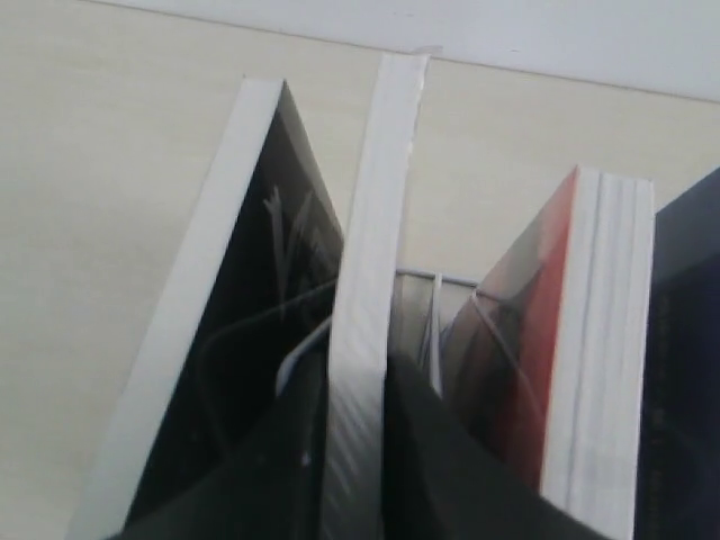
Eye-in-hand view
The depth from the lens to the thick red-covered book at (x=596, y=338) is 4.2 in.
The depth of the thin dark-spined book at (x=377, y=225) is 4.5 in.
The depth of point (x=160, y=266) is 13.6 in.
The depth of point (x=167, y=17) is 16.6 in.
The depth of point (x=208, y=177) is 5.0 in.
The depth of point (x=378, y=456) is 3.8 in.
